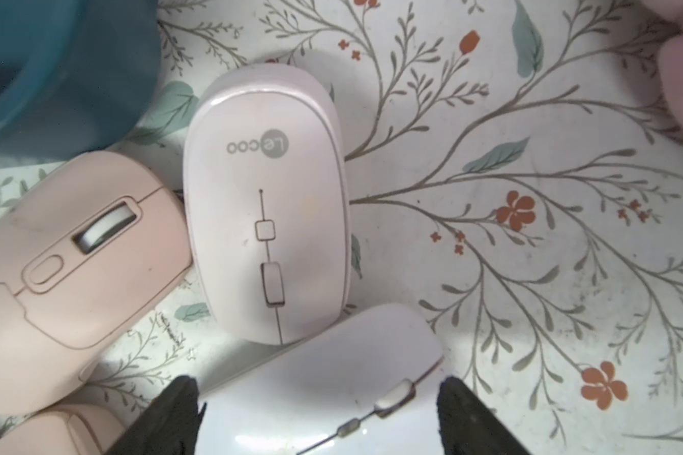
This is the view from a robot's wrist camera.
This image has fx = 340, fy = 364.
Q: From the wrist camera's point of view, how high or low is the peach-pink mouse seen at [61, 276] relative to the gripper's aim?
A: Shift 0.7 inches up to line up.
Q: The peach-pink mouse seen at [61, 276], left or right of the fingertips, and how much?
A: About 3.3 inches to the left, I think.
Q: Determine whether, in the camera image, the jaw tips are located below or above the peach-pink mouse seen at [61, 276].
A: In the camera image, the jaw tips are below the peach-pink mouse seen at [61, 276].
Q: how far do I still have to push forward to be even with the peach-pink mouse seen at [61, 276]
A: 1.0 inches forward.
